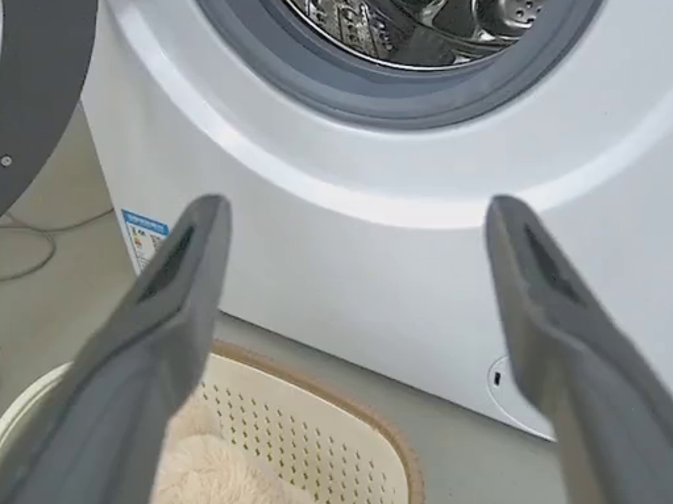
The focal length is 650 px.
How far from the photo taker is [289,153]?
56.7cm

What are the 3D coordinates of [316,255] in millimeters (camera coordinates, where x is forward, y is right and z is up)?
(612, -19, -2)

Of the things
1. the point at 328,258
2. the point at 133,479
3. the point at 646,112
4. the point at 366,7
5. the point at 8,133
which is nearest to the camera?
the point at 133,479

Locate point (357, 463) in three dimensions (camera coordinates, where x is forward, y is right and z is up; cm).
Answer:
(52.9, 1.7, -16.4)

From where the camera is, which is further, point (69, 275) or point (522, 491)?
point (69, 275)

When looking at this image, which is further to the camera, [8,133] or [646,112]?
[8,133]

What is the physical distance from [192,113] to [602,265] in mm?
364

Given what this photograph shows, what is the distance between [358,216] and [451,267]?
0.09m

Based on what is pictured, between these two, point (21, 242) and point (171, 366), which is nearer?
point (171, 366)

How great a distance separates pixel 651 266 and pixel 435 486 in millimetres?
294

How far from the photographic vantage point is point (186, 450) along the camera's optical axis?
43.7 cm

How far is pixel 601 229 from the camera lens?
17.56 inches

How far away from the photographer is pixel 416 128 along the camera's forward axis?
19.34 inches

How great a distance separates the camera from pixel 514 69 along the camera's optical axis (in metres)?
0.42

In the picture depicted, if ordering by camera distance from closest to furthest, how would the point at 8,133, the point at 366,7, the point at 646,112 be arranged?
1. the point at 646,112
2. the point at 8,133
3. the point at 366,7

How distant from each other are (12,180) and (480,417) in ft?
1.58

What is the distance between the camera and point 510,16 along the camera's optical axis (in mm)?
746

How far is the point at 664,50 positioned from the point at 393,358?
0.39 m

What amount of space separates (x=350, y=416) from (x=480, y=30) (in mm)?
507

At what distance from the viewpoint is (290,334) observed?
2.348ft

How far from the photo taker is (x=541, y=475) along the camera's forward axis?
2.050ft

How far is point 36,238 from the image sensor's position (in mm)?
935

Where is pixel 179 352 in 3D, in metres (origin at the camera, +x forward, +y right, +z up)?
(0.090, -0.021, -0.013)
